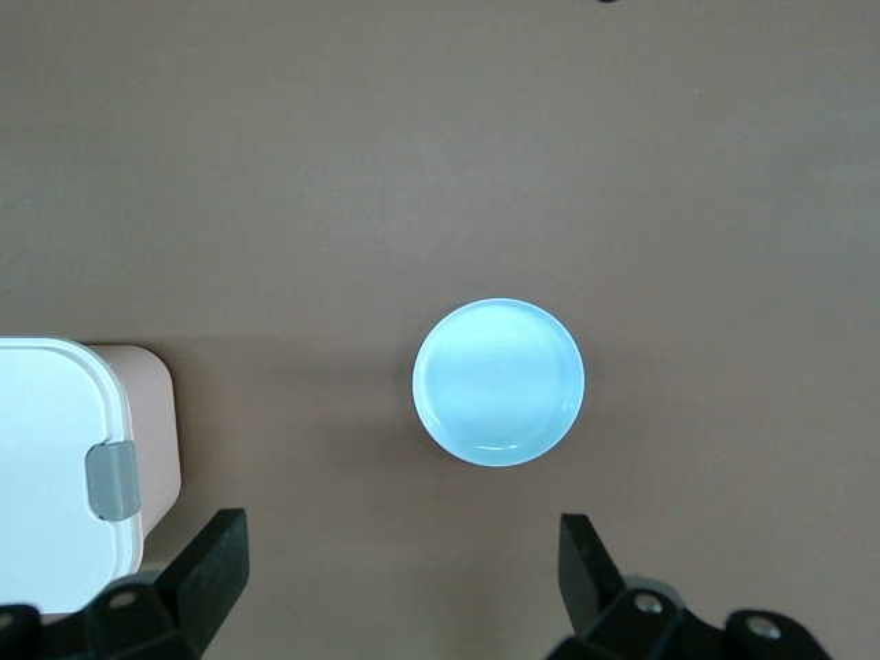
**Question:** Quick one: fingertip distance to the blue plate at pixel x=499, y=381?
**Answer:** Around 42.8 cm, I'd say.

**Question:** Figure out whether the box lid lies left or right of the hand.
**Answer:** Confirmed: left.

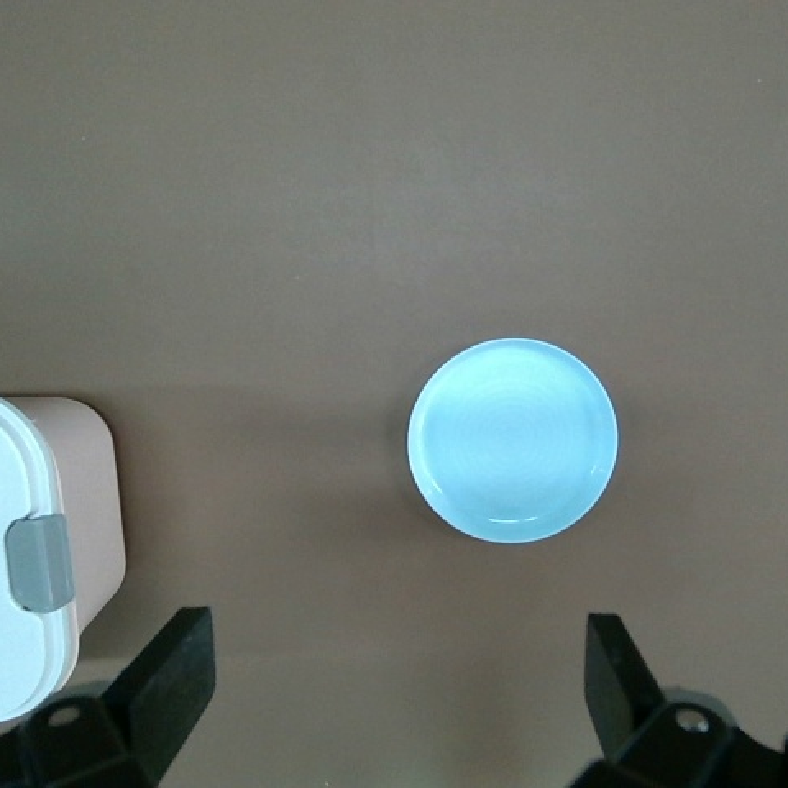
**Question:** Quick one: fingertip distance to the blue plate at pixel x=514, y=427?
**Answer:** Around 41.4 cm, I'd say.

